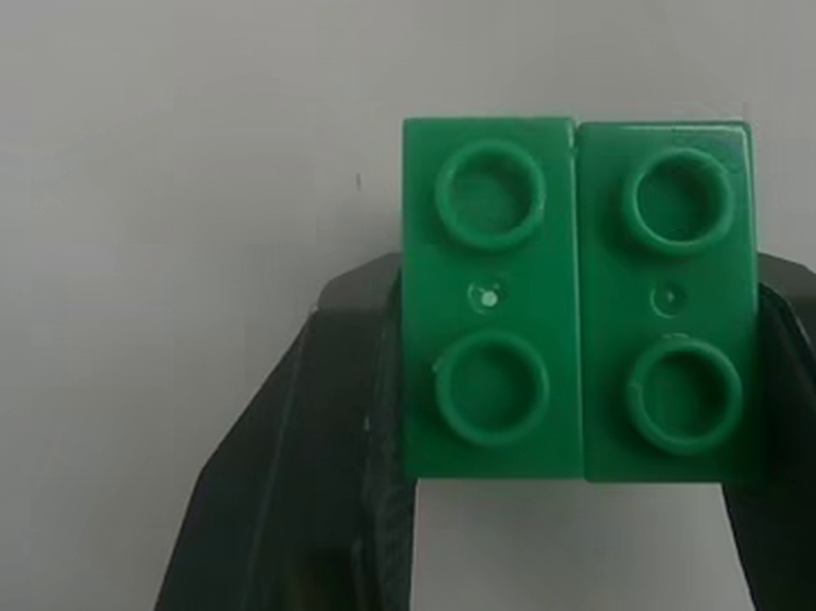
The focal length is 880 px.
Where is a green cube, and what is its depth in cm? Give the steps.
Position in the image: (490, 185)
Opposite edges: (492, 121), (492, 476)
Size in pixels = 476 - 121 = 355 px
Physical size ≈ 3.3 cm
Distance = focal length × physical size / size in pixels = 880 × 3.3 / 355 = 8.2 cm
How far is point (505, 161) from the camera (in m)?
0.08
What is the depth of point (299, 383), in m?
0.07
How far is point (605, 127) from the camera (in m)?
0.08
